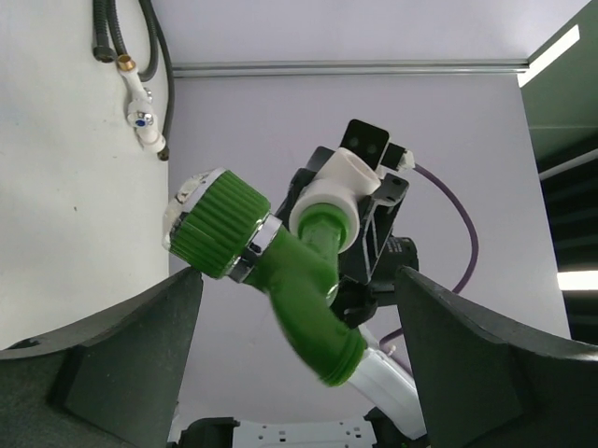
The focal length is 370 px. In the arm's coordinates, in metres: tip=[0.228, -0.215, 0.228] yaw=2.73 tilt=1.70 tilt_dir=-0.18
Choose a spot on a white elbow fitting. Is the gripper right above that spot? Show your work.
White elbow fitting: at (346, 179)
Going straight down, the gripper lands: left of the picture
Error right in the picture ≈ -0.073 m, ignoring height (the point only appears right of the landing spot because of the viewpoint)
Error up in the picture ≈ 0.002 m
Picture right, in the arm's axes = (cos(yaw), sin(yaw)) = (cos(2.73), sin(2.73)) = (-0.916, 0.400)
Picture up, in the arm's axes = (-sin(yaw), cos(yaw)) = (-0.400, -0.916)
Move = error right × picture right + error up × picture up = -0.073 × (-0.916, 0.400) + 0.002 × (-0.400, -0.916) = (0.066, -0.031) m
Goal = tip + move = (0.228, -0.215) + (0.066, -0.031) = (0.294, -0.246) m
Length of the move = √(0.066² + (-0.031)²) = 0.073 m
Lined up (within 0.02 m)? 0.073 ≥ 0.02, so no
